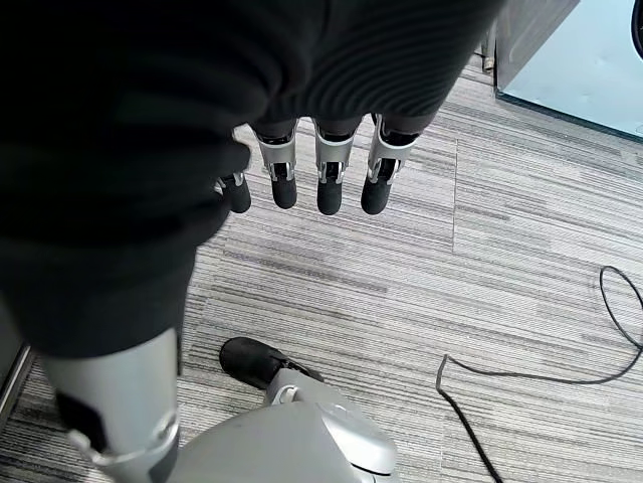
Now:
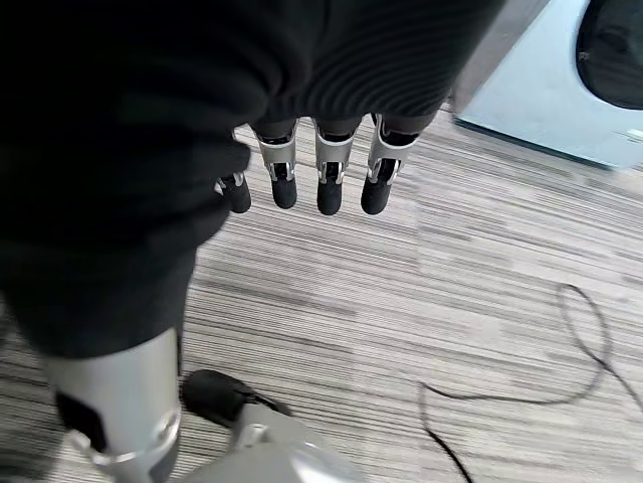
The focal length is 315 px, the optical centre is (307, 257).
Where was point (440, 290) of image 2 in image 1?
[473, 269]
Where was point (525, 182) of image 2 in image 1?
[571, 160]
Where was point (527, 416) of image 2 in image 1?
[556, 395]
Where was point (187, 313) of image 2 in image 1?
[225, 285]
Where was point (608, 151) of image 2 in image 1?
out of view
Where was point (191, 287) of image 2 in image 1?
[228, 261]
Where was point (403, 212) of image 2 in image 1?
[440, 191]
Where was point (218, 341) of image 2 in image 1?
[255, 312]
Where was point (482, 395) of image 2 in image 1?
[511, 372]
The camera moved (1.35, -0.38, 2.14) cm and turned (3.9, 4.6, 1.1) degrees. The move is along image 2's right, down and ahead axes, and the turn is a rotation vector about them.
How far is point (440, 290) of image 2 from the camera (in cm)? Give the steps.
In image 1: (473, 269)
Lens distortion: small
With the camera's turn undone = (473, 269) rotated by (-3.9, -4.6, -1.1) degrees = (443, 287)
Parallax in x = 443 − 440 = 3 px, too small to triangulate
Depth ≈ 64.8 cm
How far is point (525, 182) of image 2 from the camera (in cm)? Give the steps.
In image 1: (571, 160)
Lens distortion: small
With the camera's turn undone = (571, 160) rotated by (-3.9, -4.6, -1.1) degrees = (525, 184)
Parallax in y = 184 − 182 = 2 px, too small to triangulate
Depth ≈ 81.7 cm
